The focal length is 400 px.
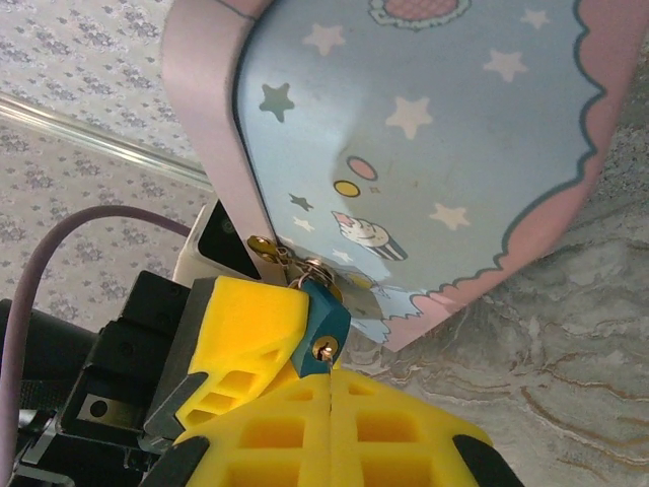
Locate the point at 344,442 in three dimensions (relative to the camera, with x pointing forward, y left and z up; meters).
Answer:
(0.062, -0.003, -0.031)

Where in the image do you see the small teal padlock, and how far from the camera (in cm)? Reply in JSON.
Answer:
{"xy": [322, 317], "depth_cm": 11.9}

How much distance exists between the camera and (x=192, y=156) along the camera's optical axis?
2.860 feet

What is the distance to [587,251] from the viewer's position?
0.165m

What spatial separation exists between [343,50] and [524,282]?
162mm

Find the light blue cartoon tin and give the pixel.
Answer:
(426, 152)

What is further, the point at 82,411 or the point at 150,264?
the point at 150,264

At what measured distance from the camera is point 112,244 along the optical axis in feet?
2.544

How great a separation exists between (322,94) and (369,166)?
0.61 inches

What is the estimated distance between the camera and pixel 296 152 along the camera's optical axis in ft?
0.263

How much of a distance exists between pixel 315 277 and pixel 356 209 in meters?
0.047

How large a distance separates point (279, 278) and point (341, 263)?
0.042m

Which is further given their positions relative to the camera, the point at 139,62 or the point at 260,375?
the point at 139,62

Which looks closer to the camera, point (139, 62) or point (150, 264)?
point (139, 62)

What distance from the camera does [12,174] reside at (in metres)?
0.743

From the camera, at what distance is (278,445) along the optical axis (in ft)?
0.242

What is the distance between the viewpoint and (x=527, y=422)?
16.6 centimetres

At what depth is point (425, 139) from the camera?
0.064 meters

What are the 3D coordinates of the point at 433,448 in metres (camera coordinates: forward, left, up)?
(0.060, -0.017, -0.031)
